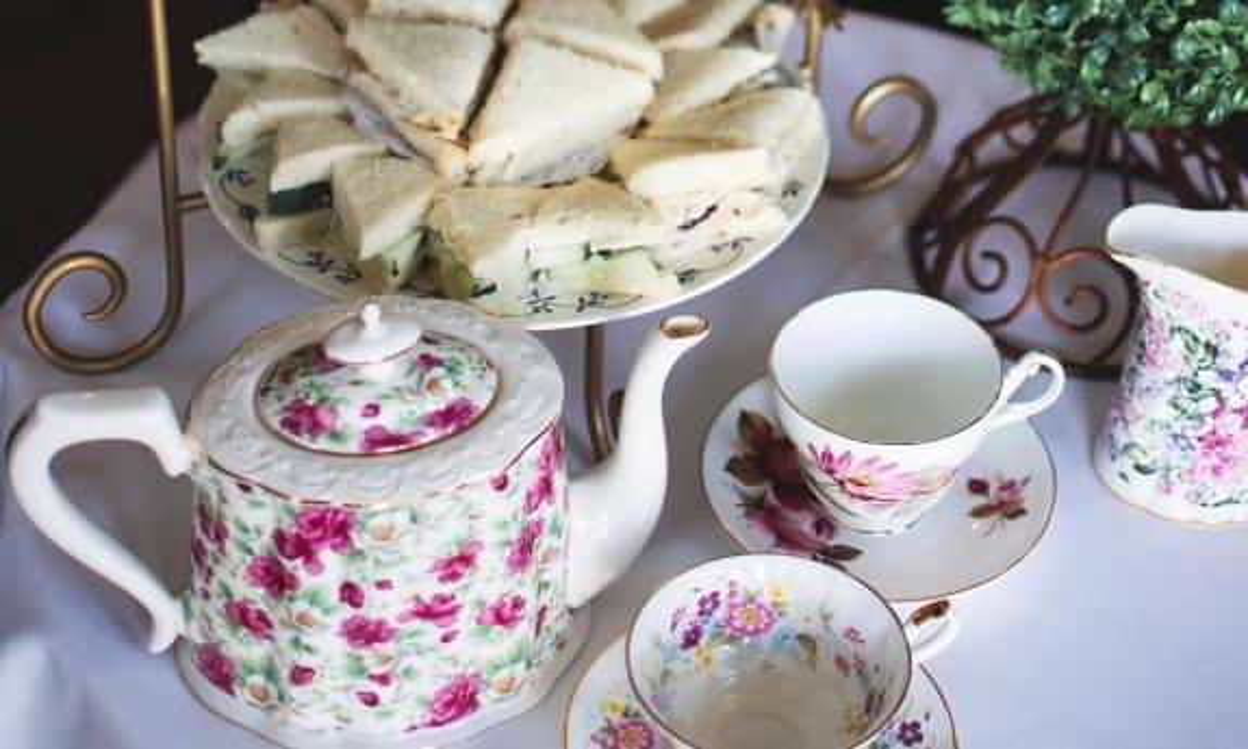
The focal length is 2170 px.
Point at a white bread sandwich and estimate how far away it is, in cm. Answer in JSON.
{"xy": [552, 111], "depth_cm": 89.4}
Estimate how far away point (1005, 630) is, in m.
0.841
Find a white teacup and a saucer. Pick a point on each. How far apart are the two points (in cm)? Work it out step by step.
White teacup: at (778, 654), depth ≈ 78.0 cm
Saucer: at (884, 563), depth ≈ 85.0 cm
Offset across the image ≈ 5.4 cm
Depth offset = 85.0 − 78.0 = 7.0 cm
Distance = √(offset across the image² + depth offset²) = √(5.4² + 7.0²) = 8.8 cm
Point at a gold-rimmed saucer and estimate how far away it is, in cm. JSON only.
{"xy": [634, 728], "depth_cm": 76.4}
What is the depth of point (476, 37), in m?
0.930
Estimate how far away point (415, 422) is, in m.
0.730
